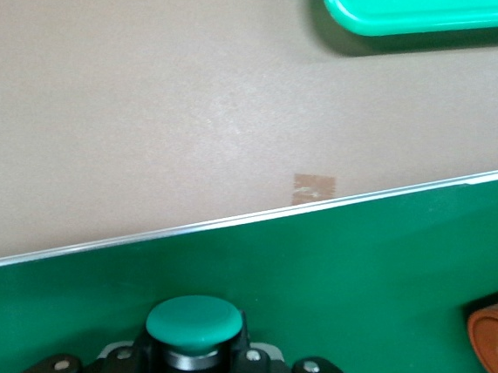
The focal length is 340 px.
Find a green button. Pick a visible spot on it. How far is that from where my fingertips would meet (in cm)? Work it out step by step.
Where the fingertips would meet: pixel (198, 330), depth ≈ 16.4 cm
Green button: pixel (194, 325), depth ≈ 13.3 cm
Ahead = object depth - fingertip depth = 13.3 - 16.4 = -3.1 cm
Right of the fingertips ≈ 0.0 cm
Down from the fingertips ≈ -1.3 cm
Straight-line distance = √(ahead² + right² + down²) = √((-3.1)² + 0.0² + (-1.3)²) = 3.4 cm
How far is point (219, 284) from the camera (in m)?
0.156
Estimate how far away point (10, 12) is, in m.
0.205
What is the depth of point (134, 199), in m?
0.219
